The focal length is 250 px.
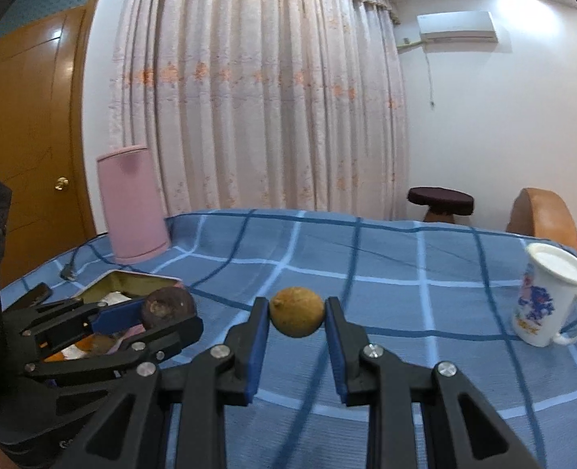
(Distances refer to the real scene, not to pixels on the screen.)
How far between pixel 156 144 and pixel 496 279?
4.001 ft

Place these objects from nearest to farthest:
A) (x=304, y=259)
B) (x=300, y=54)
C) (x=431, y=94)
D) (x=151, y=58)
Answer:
(x=304, y=259)
(x=151, y=58)
(x=300, y=54)
(x=431, y=94)

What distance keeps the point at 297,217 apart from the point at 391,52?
94.68 inches

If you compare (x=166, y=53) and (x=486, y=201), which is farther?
(x=486, y=201)

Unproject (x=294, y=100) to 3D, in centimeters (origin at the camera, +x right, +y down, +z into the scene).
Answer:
(3.3, -78.7, 129.8)

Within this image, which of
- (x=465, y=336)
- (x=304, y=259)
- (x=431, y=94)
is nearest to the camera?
(x=465, y=336)

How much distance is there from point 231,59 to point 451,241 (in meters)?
1.301

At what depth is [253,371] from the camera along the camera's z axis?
7.3cm

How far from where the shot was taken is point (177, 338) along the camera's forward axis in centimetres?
11.5

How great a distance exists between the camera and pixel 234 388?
6.4 centimetres

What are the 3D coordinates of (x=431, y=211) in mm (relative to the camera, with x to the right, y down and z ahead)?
(1179, -197, 1796)

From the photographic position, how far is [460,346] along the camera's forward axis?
184mm

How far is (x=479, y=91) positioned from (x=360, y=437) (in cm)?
263.4

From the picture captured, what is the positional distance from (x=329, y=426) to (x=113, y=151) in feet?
1.677

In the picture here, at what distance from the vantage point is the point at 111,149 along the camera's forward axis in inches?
30.98

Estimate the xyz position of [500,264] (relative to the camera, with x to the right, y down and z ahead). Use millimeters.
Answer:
(319, 42, 267)

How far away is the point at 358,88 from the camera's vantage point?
5.469 ft

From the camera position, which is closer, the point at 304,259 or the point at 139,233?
the point at 304,259

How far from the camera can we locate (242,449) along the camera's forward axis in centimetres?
12.1

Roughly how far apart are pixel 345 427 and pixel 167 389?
0.463 ft

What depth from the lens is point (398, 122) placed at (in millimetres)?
2038

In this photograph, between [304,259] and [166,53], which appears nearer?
[304,259]

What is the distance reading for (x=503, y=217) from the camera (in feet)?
5.416
